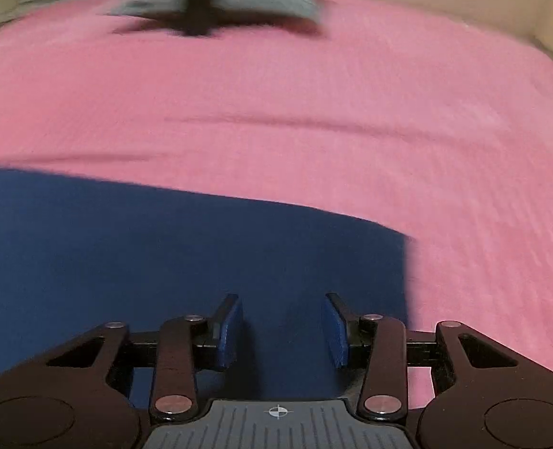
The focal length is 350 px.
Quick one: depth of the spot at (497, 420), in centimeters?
4.8 cm
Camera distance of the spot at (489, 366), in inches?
2.8 in
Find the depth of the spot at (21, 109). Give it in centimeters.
41.8 cm
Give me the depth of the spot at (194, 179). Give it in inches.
12.1 in
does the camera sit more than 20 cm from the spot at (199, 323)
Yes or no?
No
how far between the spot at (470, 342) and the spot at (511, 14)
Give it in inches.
57.2 in
